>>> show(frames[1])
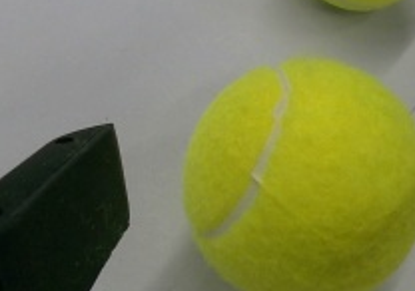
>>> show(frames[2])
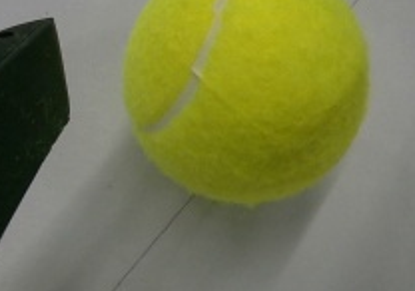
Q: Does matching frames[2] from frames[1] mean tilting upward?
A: no
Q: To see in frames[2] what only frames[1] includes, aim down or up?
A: up
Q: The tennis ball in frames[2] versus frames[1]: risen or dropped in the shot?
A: risen
